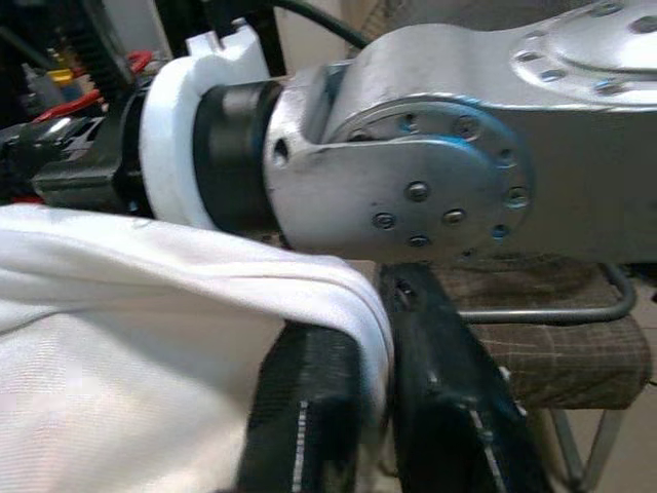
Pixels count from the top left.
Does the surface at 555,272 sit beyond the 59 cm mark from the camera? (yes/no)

Yes.

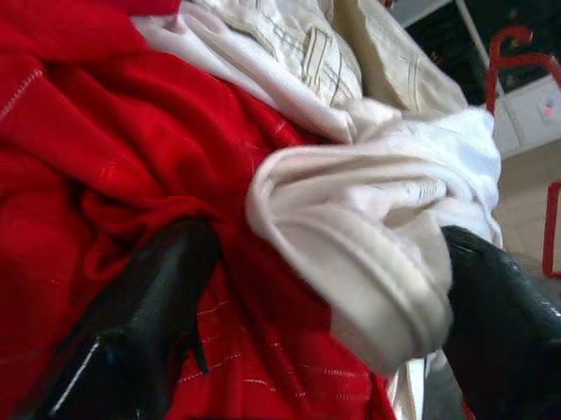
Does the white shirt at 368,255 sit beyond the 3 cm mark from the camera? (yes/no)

Yes.

